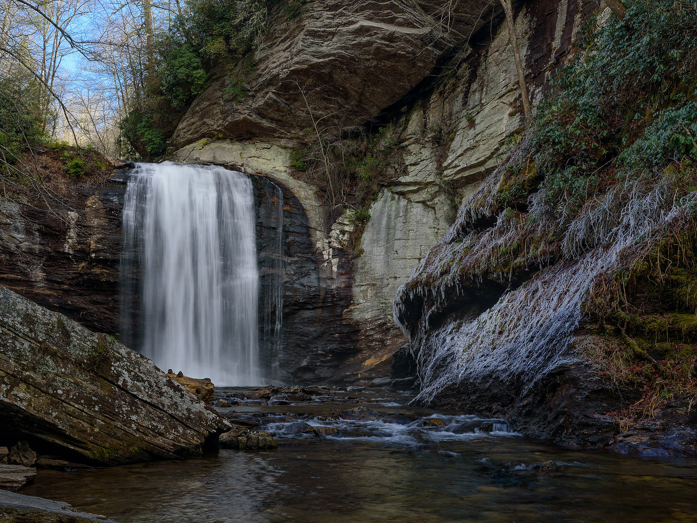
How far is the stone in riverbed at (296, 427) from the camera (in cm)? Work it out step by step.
Edges: (282, 430), (312, 427)
True size ≈ 38.2 cm
Size in pixels = sqrt((312 - 282)^2 + (430 - 427)^2) = 30 px
Focal length ≈ 500 px
Distance from the camera = focal length * true size / size in pixels = 500 * 38.2 / 30 = 636.7 cm
